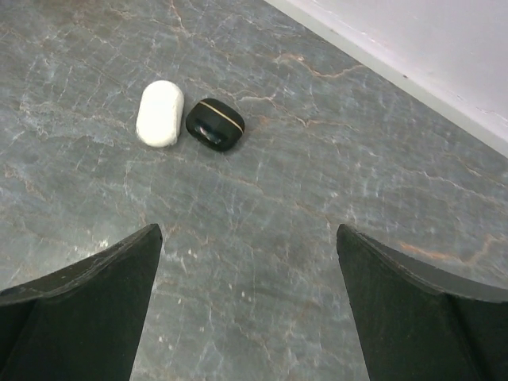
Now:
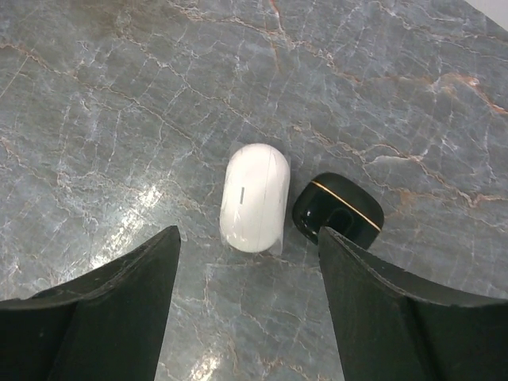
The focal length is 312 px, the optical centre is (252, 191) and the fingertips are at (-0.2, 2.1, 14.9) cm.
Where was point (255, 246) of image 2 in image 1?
[160, 142]
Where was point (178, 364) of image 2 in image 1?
[100, 231]
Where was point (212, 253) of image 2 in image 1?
[131, 154]
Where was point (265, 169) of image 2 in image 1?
[166, 92]
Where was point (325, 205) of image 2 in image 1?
[206, 114]
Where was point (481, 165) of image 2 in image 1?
[309, 103]
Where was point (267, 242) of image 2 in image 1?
[167, 139]
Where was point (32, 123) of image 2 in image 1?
[5, 71]
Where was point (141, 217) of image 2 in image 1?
[81, 131]
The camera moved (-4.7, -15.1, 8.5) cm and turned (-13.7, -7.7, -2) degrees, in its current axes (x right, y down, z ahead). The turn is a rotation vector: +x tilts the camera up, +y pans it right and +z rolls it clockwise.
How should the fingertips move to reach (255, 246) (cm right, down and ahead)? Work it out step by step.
Match in image 1: (160, 142)
Lens distortion: small
Without the rotation = (160, 142) rotated by (13.7, 7.7, 2) degrees = (203, 61)
Shift in y = 61 - 246 = -185 px
Pixels from centre = 61 - 191 = -130 px
Depth = (focal length * move down - pixels from centre * move ahead) / shift = (312 * (-15.1) - (-130) * 8.5) / (-185) = (-4711.2 - (-1105)) / (-185) = -3606.2 / (-185) = 19.5 cm
Right of the camera = (x - centre x) * depth / focal length = (255 - 252) * 19.5 / 312 = 0.2 cm
Down from the camera = (y - centre y) * depth / focal length = (246 - 191) * 19.5 / 312 = 3.4 cm
Offset = (right, down, depth) - fingertips = (0.2, 3.4, 19.5) - (-0.2, 2.1, 14.9) = (0.4, 1.3, 4.6) cm
Between the fingers? no
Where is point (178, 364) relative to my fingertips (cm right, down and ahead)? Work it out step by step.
Match in image 1: (100, 231)
Lens distortion: small
Without the rotation = (100, 231) rotated by (13.7, 7.7, 2) degrees = (149, 151)
Shift in y = 151 - 364 = -213 px
Pixels from centre = 151 - 191 = -40 px
Depth = (focal length * move down - pixels from centre * move ahead) / shift = (312 * (-15.1) - (-40) * 8.5) / (-213) = (-4711.2 - (-340)) / (-213) = -4371.2 / (-213) = 20.5 cm
Right of the camera ≈ -5.0 cm
Down from the camera ≈ 11.6 cm
Offset = (right, down, depth) - fingertips = (-5.0, 11.6, 20.5) - (-0.2, 2.1, 14.9) = (-4.8, 9.5, 5.6) cm
Between the fingers? no
